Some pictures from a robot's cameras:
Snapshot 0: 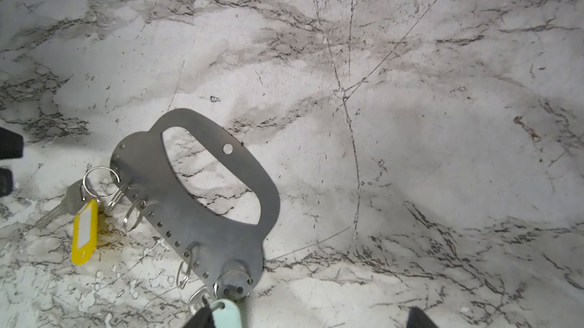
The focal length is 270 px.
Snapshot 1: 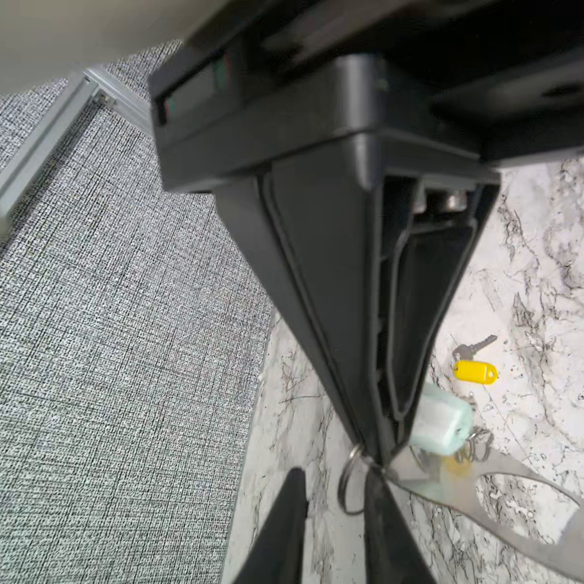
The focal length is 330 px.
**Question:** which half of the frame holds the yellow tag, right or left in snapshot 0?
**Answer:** left

